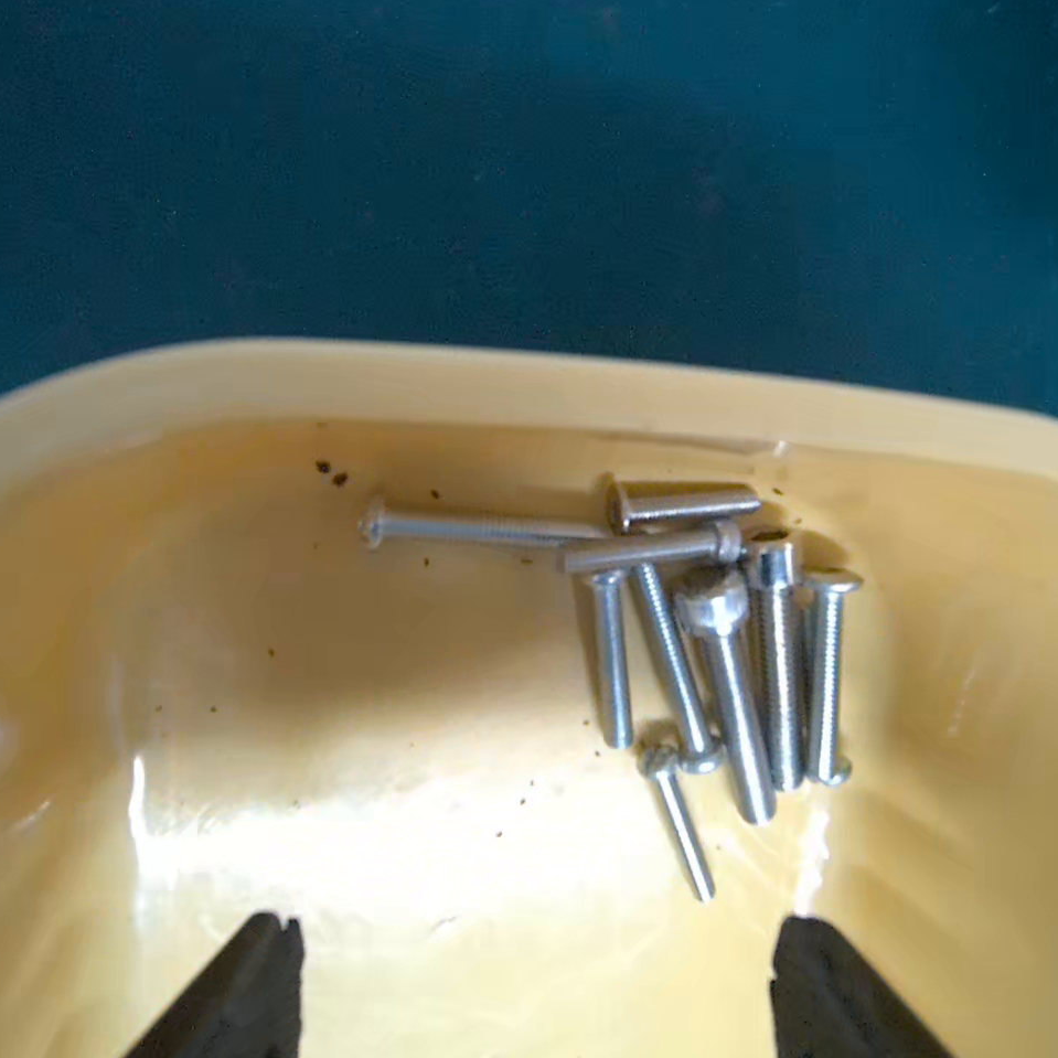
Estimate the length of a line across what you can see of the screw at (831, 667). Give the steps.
True size ≈ 4.0 cm
Edge pixels: (831, 570), (831, 786)
Size in the image = 786 - 570 = 216 px
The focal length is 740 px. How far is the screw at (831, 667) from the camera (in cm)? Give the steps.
Depth = focal length * true size / size in the image = 740 * 4.0 / 216 = 13.7 cm
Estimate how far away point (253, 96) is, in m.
0.110
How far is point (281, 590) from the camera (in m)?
0.121
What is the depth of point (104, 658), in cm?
11.3
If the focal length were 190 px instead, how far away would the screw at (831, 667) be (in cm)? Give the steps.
Depth = focal length * true size / size in the image = 190 * 4.0 / 216 = 3.5 cm
